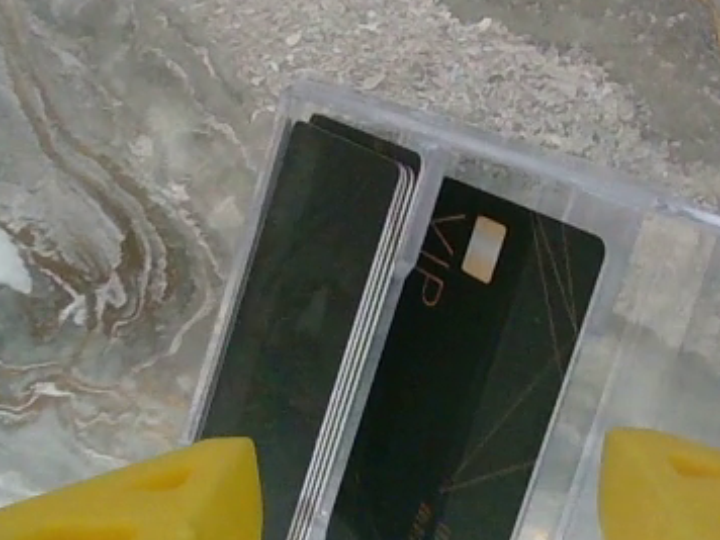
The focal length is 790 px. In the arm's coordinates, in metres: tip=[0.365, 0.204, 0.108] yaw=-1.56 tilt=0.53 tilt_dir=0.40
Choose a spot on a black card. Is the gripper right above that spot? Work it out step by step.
Black card: pixel (496, 294)
Where the gripper would land: (483, 391)
Error right in the picture ≈ 0.002 m
Error up in the picture ≈ 0.016 m
Picture right, in the arm's axes = (cos(yaw), sin(yaw)) = (cos(-1.56), sin(-1.56)) = (0.011, -1.000)
Picture up, in the arm's axes = (-sin(yaw), cos(yaw)) = (1.000, 0.011)
Move = error right × picture right + error up × picture up = 0.002 × (0.011, -1.000) + 0.016 × (1.000, 0.011) = (0.016, -0.002) m
Target = tip + move = (0.365, 0.204) + (0.016, -0.002) = (0.381, 0.202) m
Length of the move = √(0.016² + (-0.002)²) = 0.016 m
Lined up (within 0.02 m)? 0.016 < 0.02, so yes
